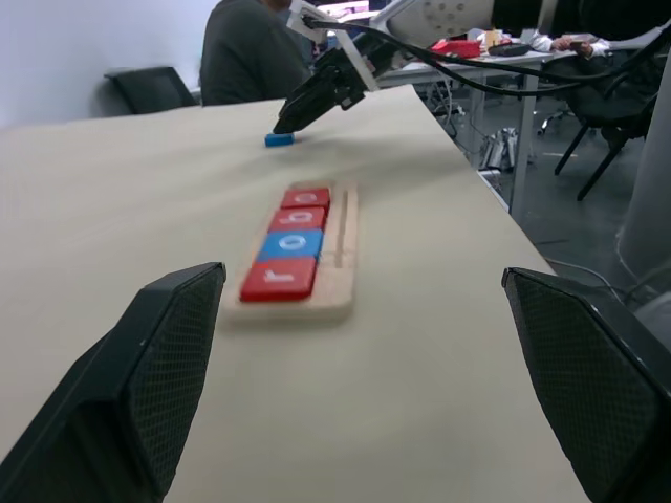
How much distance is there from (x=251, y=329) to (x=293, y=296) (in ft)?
0.074

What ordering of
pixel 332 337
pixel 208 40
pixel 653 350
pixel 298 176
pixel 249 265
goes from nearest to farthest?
1. pixel 653 350
2. pixel 332 337
3. pixel 249 265
4. pixel 298 176
5. pixel 208 40

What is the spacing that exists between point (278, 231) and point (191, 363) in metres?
0.156

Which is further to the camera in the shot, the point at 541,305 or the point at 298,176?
the point at 298,176

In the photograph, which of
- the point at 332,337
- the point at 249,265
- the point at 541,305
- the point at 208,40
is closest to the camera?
the point at 541,305

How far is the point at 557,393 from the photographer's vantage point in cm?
7.8

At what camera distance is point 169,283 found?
7.9 cm

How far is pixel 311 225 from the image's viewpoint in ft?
0.768

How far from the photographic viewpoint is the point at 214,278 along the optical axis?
0.310 ft

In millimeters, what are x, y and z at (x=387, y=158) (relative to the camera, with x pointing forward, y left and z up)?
(349, -44, 82)

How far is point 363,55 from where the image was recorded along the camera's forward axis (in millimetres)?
376

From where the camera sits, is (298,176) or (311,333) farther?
(298,176)

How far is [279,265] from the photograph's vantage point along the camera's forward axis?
0.197 m

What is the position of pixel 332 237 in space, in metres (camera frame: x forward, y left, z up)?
(0.226, 0.001, 0.010)

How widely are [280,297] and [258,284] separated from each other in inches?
0.50

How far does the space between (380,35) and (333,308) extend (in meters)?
0.297

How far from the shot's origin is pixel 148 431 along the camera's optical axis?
0.062 metres

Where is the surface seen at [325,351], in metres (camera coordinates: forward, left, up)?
(0.159, 0.004, -0.037)

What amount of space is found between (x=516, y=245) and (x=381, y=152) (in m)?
0.180

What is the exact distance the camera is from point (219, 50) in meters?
0.920

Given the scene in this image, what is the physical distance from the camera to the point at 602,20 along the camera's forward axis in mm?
303

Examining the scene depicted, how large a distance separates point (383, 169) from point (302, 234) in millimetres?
137

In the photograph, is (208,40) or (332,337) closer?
(332,337)
